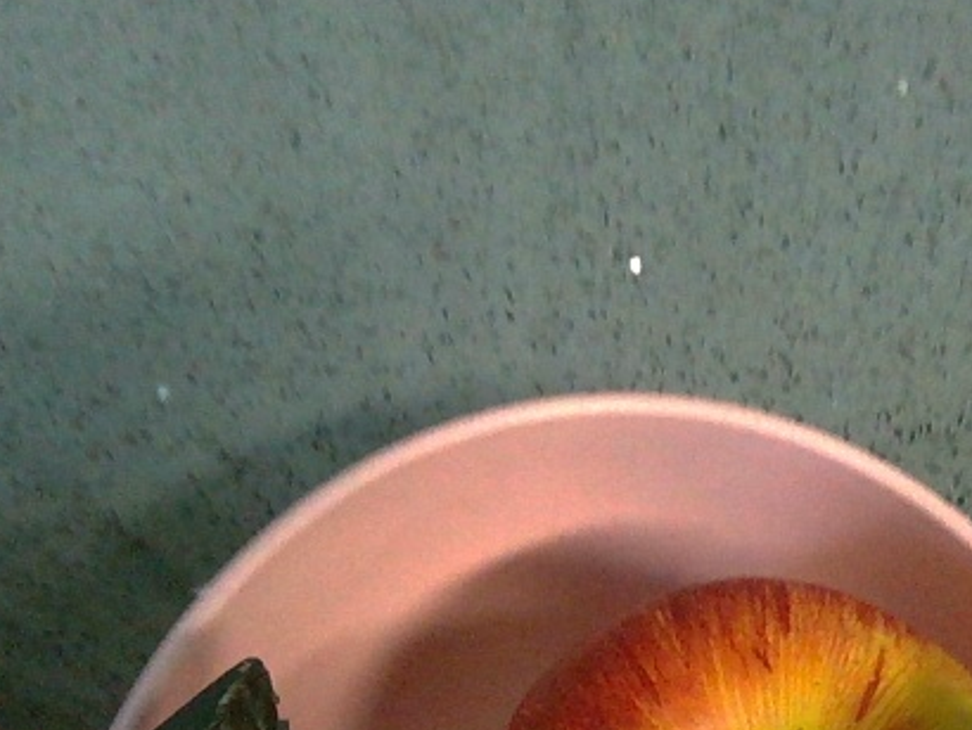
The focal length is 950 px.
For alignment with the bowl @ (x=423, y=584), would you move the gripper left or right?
left

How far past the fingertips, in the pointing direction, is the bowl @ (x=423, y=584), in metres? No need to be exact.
0.04 metres

